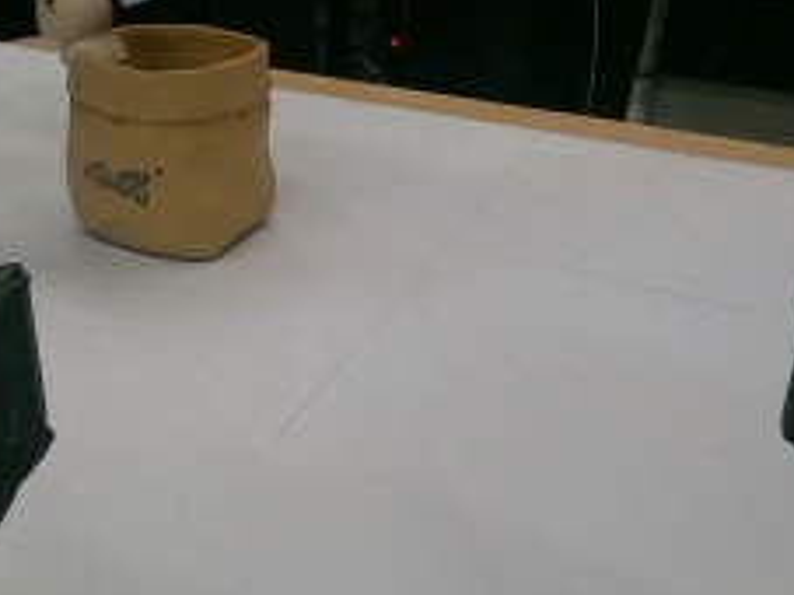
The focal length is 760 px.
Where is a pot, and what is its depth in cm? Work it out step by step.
Pixel: (169, 141)
Edge pixels: (67, 146), (266, 140)
Span in pixels = sqrt((266 - 67)^2 + (146 - 140)^2) = 199 px
Real span: about 7.8 cm
Distance from the camera = focal length * real span / span in pixels = 760 * 7.8 / 199 = 29.8 cm
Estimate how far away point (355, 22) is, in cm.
200.2
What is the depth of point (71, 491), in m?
0.20
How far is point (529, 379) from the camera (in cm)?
23.8
